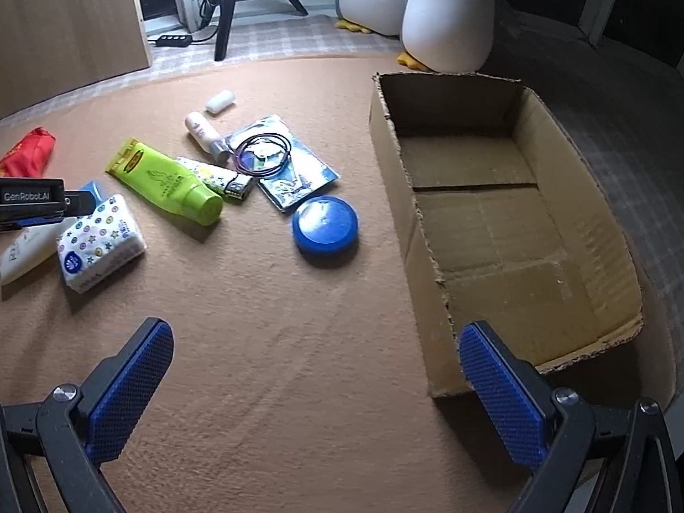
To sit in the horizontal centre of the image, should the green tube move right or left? Right
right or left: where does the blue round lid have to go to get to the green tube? Left
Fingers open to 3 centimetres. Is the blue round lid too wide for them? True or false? True
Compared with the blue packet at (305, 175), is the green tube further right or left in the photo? Left
